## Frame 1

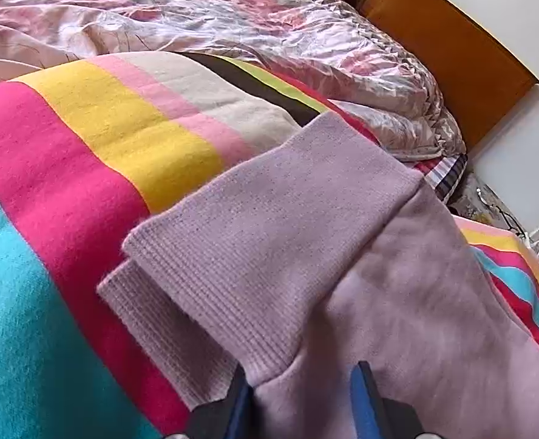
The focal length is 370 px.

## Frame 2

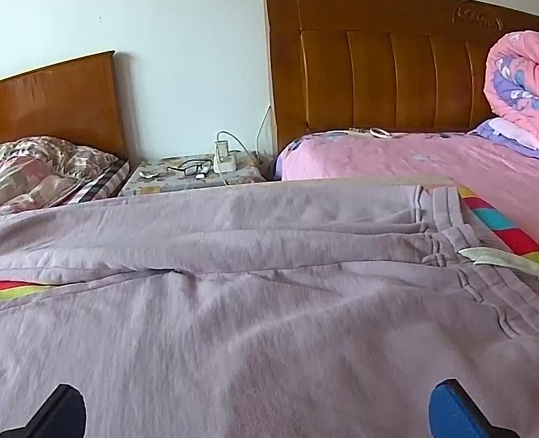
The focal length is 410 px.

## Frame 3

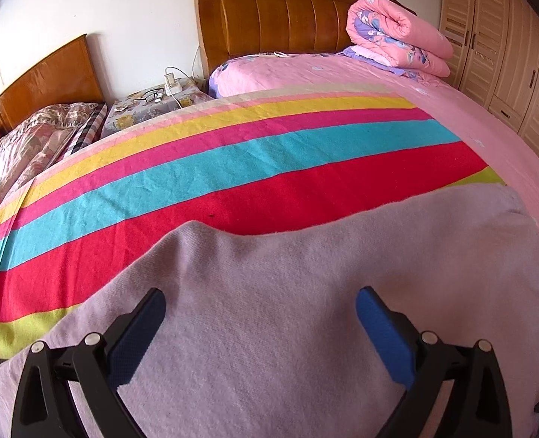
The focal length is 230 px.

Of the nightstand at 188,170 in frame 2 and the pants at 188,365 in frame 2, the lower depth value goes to the pants.
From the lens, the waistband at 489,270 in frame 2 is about 347 millimetres away.
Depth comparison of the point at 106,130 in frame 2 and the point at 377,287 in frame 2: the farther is the point at 106,130 in frame 2.
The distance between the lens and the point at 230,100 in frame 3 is 299 millimetres.
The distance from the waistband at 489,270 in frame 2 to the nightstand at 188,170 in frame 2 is 1244 millimetres.
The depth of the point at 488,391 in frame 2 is 224 millimetres.
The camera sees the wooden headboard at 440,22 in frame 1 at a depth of 1213 millimetres.
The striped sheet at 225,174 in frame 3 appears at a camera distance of 195 millimetres.
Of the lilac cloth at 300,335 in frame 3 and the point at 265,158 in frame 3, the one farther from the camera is the point at 265,158 in frame 3.
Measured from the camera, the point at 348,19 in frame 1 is 1175 millimetres away.
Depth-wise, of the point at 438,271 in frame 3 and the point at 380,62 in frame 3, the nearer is the point at 438,271 in frame 3.
